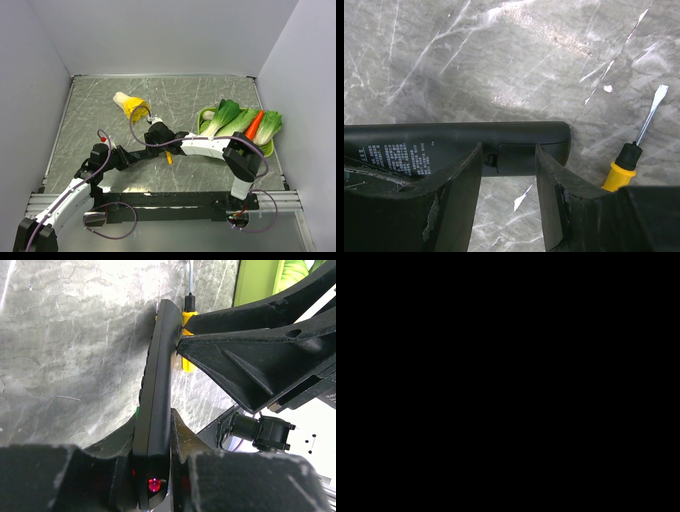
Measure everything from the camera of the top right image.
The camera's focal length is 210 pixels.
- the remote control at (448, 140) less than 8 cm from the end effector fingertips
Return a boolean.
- True
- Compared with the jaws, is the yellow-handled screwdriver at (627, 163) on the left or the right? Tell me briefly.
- From the hand's current position, the yellow-handled screwdriver at (627, 163) is to the right.
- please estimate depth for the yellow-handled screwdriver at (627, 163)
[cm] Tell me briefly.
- Seen from the camera, the yellow-handled screwdriver at (627, 163) lies at a depth of 15.8 cm.
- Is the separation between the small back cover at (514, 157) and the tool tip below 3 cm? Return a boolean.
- True
